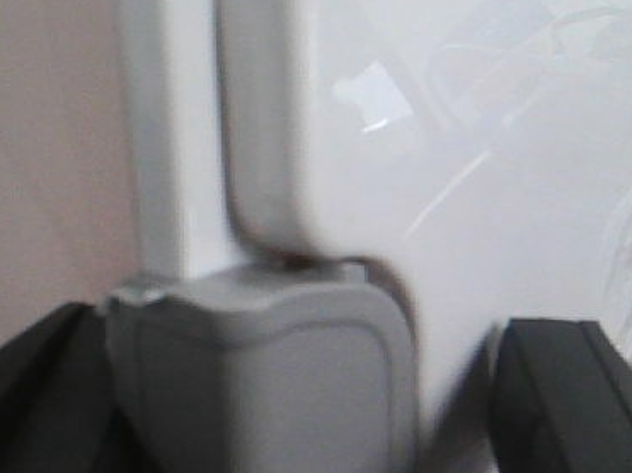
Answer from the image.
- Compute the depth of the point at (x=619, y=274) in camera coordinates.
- 16.1cm, roughly.
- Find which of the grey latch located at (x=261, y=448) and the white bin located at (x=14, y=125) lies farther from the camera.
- The white bin is more distant.
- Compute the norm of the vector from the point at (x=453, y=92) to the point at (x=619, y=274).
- My estimate is 7.8cm.
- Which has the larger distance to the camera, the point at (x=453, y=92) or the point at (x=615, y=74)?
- The point at (x=615, y=74) is more distant.
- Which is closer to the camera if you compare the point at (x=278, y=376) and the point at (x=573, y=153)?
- Pretty sure it's the point at (x=278, y=376).
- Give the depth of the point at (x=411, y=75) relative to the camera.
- 9.3cm or so.
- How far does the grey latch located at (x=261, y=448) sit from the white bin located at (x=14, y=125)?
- Roughly 5.4cm.
